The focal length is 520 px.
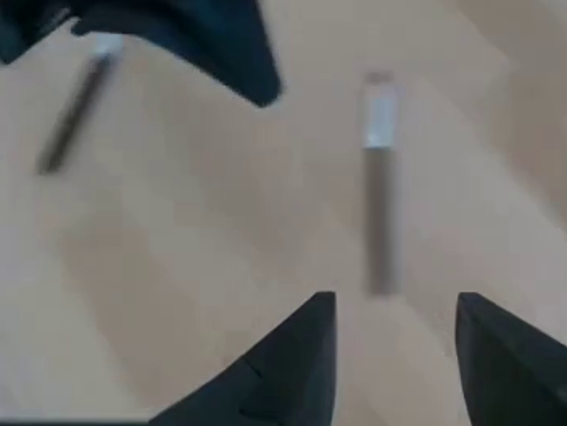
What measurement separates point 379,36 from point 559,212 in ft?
0.52

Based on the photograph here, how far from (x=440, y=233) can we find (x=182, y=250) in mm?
146

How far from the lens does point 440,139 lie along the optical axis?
306mm

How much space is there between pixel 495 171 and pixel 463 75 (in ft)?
0.23

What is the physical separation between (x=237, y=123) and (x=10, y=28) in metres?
0.13

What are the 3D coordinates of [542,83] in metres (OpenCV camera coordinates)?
(0.159, -0.080, 0.308)

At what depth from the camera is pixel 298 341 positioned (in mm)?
80

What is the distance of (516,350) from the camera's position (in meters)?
0.07

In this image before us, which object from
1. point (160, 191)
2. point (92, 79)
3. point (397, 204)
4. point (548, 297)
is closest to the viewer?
point (548, 297)

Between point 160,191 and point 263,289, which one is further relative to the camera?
point 160,191

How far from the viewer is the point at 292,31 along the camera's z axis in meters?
0.35

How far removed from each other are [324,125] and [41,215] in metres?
0.18

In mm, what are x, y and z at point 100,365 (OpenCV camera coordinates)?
(-97, 82, 293)

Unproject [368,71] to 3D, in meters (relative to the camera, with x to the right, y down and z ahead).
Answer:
(0.054, -0.089, 0.332)

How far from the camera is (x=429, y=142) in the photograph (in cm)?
30.6

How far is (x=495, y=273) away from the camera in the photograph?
270 mm

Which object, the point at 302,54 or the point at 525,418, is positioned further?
the point at 302,54

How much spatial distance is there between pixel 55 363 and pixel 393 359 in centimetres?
18.3

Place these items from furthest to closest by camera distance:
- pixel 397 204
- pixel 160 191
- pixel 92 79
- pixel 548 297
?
1. pixel 92 79
2. pixel 160 191
3. pixel 397 204
4. pixel 548 297

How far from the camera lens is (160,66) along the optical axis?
0.36m

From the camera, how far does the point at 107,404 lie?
284 millimetres

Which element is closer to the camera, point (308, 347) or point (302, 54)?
point (308, 347)

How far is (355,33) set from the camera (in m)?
0.34
